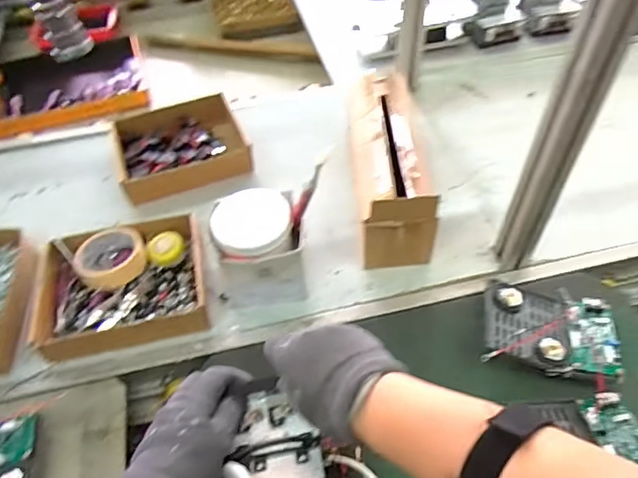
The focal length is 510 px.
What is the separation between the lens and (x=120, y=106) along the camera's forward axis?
112.7 centimetres

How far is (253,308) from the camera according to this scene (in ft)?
2.246

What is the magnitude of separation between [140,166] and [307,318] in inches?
16.71

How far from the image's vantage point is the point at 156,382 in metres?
0.682

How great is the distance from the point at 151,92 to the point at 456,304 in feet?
2.916

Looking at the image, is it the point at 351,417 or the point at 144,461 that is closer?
the point at 351,417

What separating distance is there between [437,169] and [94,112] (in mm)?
739

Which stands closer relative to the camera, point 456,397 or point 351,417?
point 456,397

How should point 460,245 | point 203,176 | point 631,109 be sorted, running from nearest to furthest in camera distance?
point 460,245
point 203,176
point 631,109

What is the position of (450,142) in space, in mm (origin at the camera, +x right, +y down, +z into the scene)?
(235, -173, 908)

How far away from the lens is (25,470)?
56.8 cm

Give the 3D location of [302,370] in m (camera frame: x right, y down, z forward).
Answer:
(-0.012, 0.101, 0.390)

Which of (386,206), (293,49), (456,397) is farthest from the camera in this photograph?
(293,49)

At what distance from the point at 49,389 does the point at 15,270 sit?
0.189m

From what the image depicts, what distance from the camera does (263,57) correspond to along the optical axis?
54.77 inches

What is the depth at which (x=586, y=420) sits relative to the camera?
22.23 inches

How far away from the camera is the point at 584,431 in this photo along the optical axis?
1.891 ft

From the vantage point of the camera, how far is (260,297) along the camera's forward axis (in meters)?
0.681

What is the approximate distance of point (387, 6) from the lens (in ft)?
4.123

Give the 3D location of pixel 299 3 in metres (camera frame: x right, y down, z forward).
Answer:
(-0.052, -0.608, 1.321)

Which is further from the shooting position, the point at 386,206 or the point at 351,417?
the point at 386,206

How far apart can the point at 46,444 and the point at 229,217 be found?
1.106 feet

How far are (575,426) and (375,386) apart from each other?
35.6 cm
